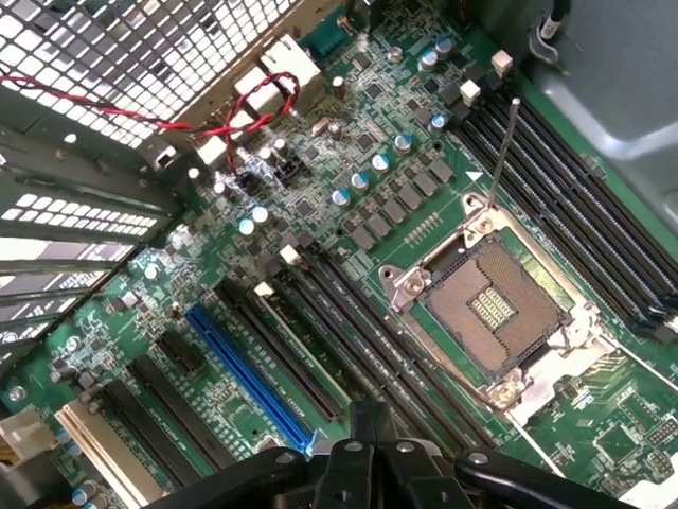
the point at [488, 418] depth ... 0.210 meters
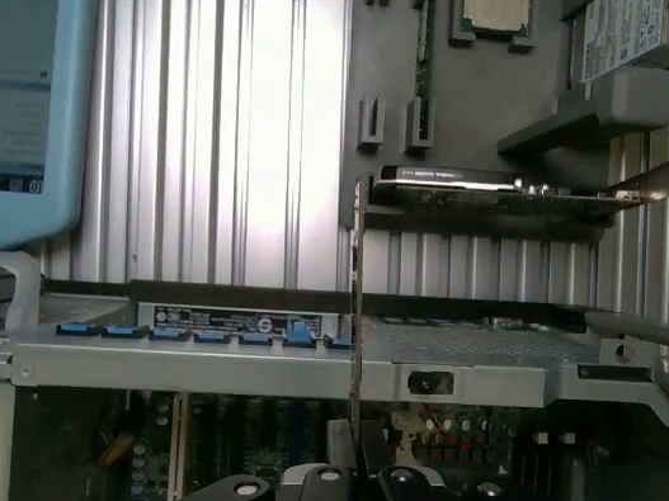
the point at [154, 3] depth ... 0.366 meters
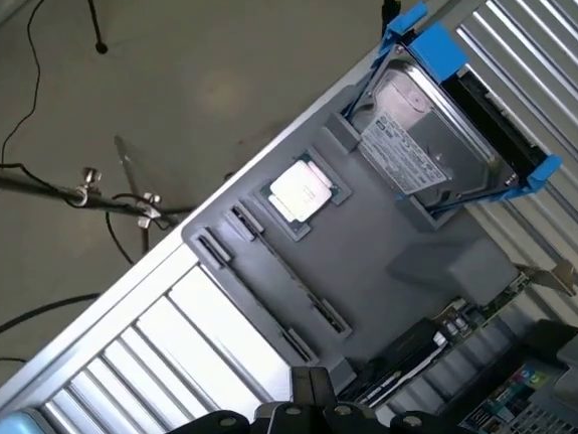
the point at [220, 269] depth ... 0.322 meters
